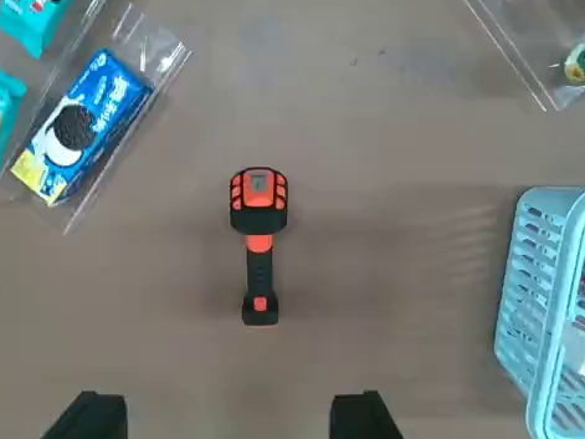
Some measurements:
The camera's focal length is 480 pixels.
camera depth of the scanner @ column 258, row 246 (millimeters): 580
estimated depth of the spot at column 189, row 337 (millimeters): 680
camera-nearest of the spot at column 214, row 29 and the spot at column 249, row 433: spot at column 214, row 29
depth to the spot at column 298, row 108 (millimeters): 624
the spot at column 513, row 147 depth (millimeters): 651
